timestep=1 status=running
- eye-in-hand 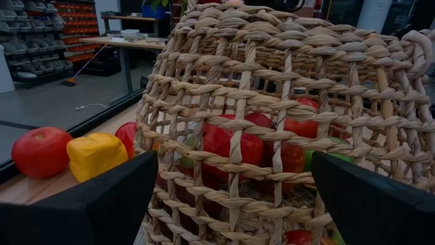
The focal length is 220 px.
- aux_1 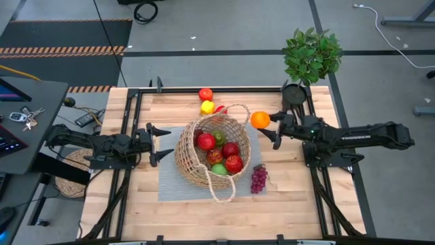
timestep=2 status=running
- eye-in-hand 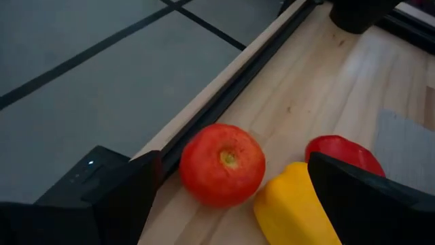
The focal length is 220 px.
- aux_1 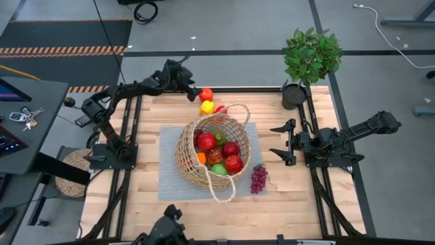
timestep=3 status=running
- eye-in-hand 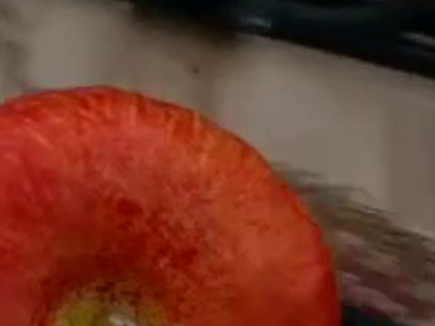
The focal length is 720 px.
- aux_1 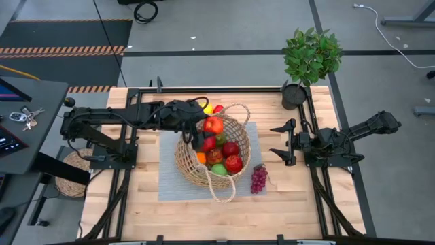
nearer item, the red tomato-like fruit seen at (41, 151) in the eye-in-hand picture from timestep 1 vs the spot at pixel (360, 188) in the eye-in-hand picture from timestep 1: spot at pixel (360, 188) in the eye-in-hand picture from timestep 1
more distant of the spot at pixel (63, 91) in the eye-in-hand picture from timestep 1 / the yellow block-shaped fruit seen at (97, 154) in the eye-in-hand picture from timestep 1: spot at pixel (63, 91) in the eye-in-hand picture from timestep 1
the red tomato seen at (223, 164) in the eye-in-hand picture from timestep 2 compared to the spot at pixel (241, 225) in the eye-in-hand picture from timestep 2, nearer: red tomato seen at (223, 164) in the eye-in-hand picture from timestep 2
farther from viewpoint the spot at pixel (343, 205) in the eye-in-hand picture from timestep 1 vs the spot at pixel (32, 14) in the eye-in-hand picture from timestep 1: spot at pixel (32, 14) in the eye-in-hand picture from timestep 1
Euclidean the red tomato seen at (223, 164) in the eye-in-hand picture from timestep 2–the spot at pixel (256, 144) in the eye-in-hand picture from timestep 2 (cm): 3.6
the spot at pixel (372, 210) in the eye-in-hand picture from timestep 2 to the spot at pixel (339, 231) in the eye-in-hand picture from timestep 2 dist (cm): 2.1
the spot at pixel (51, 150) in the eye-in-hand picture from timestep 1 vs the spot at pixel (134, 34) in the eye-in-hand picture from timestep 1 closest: spot at pixel (51, 150) in the eye-in-hand picture from timestep 1
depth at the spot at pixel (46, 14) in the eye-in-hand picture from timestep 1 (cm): 360.1
